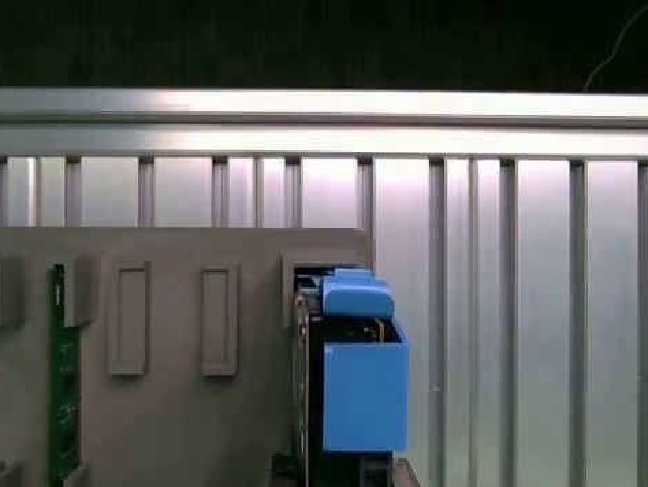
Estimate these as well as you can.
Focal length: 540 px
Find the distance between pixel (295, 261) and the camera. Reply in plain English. 10.7 inches.
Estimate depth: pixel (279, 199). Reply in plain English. The camera is 11.6 inches from pixel (279, 199).
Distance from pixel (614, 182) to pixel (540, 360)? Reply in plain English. About 4.3 inches.
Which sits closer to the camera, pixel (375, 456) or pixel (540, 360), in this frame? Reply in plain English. Pixel (375, 456) sits closer.
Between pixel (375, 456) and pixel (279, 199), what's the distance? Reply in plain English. The distance is about 7.4 inches.
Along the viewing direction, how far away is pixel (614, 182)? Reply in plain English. It's 12.1 inches away.
